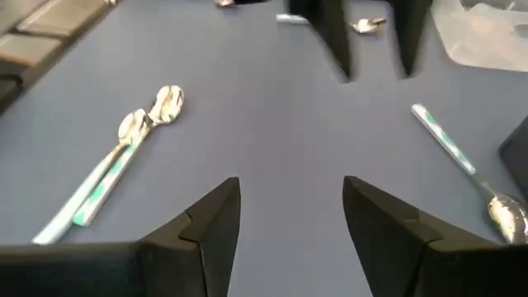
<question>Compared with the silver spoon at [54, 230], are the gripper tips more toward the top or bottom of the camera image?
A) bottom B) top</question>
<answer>B) top</answer>
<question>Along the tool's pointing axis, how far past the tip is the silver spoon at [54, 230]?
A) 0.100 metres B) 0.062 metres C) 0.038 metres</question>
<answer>A) 0.100 metres</answer>
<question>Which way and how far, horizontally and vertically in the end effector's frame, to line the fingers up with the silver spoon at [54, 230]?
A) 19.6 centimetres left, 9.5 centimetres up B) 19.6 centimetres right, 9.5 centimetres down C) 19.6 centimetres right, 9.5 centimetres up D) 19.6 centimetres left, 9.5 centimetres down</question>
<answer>D) 19.6 centimetres left, 9.5 centimetres down</answer>
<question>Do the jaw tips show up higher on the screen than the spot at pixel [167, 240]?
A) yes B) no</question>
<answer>A) yes</answer>
